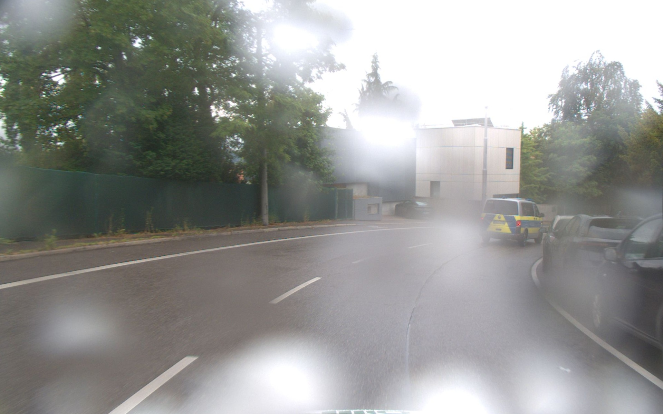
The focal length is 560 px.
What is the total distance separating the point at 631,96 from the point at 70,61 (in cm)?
5716

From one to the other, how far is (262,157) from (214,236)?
646 centimetres

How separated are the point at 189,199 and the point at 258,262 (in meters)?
8.58

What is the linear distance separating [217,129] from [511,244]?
1310 centimetres

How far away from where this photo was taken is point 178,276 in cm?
1038

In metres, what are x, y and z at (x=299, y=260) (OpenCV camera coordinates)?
(-0.93, 1.35, 13.80)

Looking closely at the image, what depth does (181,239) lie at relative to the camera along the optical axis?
17.6 meters

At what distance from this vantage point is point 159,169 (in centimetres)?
1877

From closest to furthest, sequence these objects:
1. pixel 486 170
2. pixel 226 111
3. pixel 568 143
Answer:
pixel 226 111 < pixel 486 170 < pixel 568 143

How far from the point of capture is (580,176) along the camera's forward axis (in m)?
53.0

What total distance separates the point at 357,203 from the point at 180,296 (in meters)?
24.9

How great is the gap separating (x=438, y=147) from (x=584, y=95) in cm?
1958

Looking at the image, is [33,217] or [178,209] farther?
[178,209]

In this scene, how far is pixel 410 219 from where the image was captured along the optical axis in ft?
121

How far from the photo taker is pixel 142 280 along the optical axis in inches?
385

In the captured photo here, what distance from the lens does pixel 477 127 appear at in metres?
46.2

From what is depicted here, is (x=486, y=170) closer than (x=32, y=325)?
No

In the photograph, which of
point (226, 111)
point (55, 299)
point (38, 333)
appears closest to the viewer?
point (38, 333)

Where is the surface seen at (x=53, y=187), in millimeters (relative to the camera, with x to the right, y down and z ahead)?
(-7433, -396, 14626)

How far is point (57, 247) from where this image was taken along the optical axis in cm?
1278

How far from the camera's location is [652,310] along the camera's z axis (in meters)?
5.64

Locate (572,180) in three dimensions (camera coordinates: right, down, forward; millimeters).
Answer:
(22246, -2096, 52648)

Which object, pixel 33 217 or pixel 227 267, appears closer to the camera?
pixel 227 267
